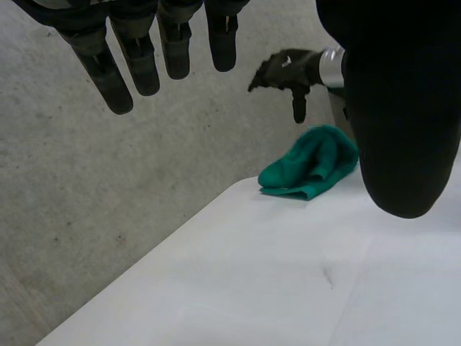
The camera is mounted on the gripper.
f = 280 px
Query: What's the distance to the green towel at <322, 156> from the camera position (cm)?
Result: From the viewpoint of this photo, the green towel at <322, 156> is 62 centimetres away.
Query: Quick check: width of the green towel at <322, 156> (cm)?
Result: The green towel at <322, 156> is roughly 19 centimetres across.
